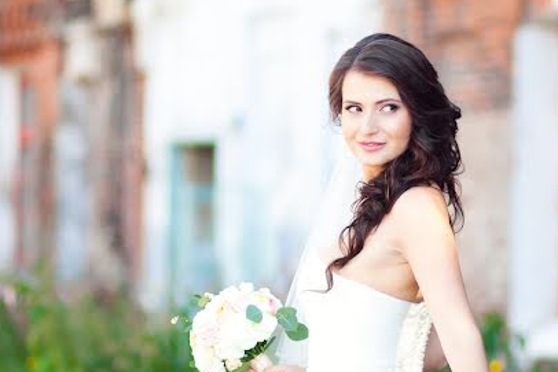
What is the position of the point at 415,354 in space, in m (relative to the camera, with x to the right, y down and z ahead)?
(0.36, 0.44, 4.65)

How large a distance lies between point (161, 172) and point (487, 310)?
18.4 ft

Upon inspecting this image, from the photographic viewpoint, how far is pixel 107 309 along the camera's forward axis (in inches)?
689

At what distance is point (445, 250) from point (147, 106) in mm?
13489

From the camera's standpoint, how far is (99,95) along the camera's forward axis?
18815 millimetres

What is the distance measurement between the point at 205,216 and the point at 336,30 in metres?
3.45

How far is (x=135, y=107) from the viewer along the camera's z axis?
18076mm

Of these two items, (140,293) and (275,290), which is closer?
(275,290)

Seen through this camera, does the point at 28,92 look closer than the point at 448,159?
No

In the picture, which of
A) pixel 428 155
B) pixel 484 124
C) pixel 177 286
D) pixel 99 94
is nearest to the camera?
pixel 428 155

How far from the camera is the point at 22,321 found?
17959mm

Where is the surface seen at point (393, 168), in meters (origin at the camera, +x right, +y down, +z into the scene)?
(0.30, -0.05, 4.62)

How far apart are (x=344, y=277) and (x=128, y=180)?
13671 millimetres

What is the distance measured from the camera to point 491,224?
41.7 ft

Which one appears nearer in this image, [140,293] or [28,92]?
[140,293]

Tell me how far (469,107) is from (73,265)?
7428mm

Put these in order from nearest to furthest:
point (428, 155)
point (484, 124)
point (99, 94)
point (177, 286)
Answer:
point (428, 155) < point (484, 124) < point (177, 286) < point (99, 94)

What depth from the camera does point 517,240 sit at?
12.5 meters

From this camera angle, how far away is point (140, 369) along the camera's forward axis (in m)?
12.3

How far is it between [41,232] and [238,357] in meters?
15.7

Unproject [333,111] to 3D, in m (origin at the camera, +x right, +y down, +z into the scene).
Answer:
(0.15, -0.20, 4.85)

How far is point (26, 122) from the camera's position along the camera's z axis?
21.3 meters

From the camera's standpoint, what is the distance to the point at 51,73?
1996cm
